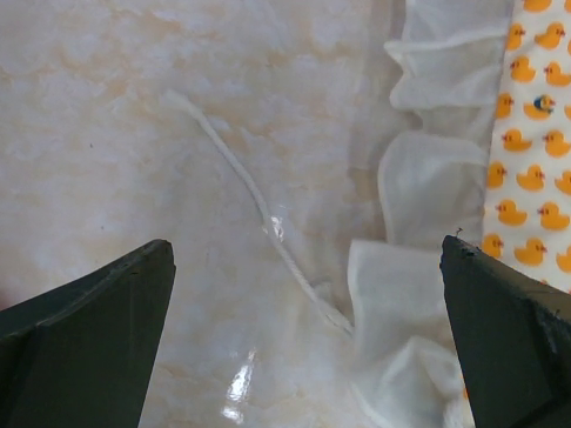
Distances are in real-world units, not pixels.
point (163,136) to point (491,178) straight line	23.6 centimeters
point (163,136) z distance from camera	35.5 centimeters
point-to-point distance point (328,400)–point (476,28)	28.9 centimeters
depth at point (530,39)	25.9 centimeters
depth at point (132,208)	35.3 centimeters
